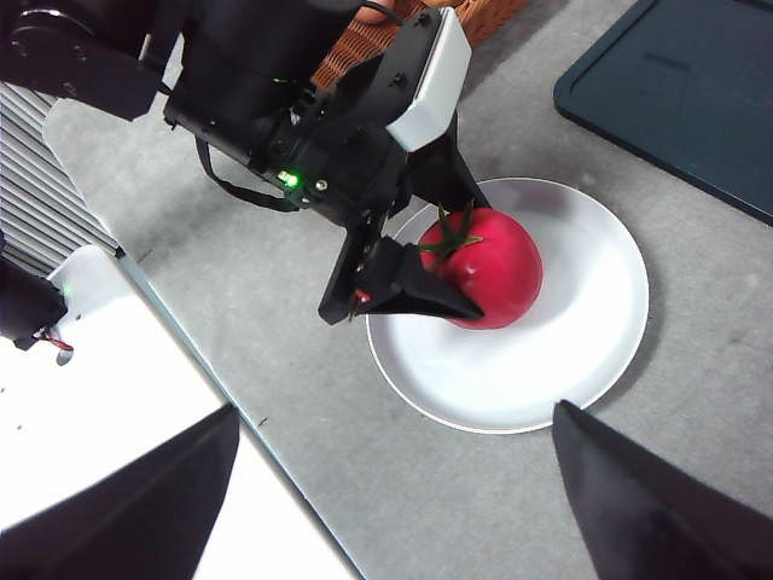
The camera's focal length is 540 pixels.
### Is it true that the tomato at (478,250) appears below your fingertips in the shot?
no

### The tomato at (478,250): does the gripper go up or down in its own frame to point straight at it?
down

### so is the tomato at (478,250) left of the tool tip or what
no

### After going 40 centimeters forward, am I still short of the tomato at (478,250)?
no

